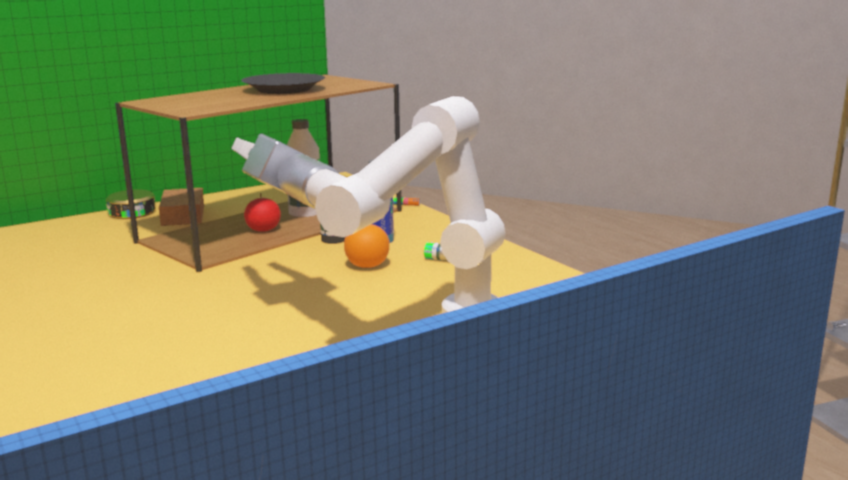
Seen from the camera, the can @ (121, 206) lies at a depth of 4.9 feet.
The can @ (121, 206) and pixel (223, 228) sit about 0.7 feet from each other.
The box @ (179, 207) and the plate @ (283, 79) sit about 1.0 feet from each other.
In this image, the depth of the box @ (179, 207) is roughly 4.8 feet.
In camera coordinates, pixel (846, 23) has a depth of 11.4 feet.
